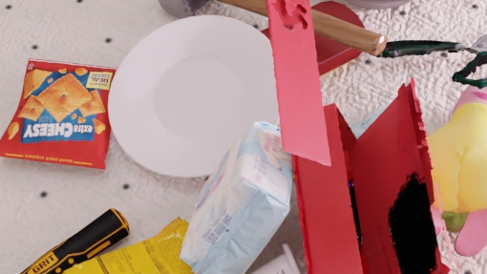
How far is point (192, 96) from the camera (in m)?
0.993
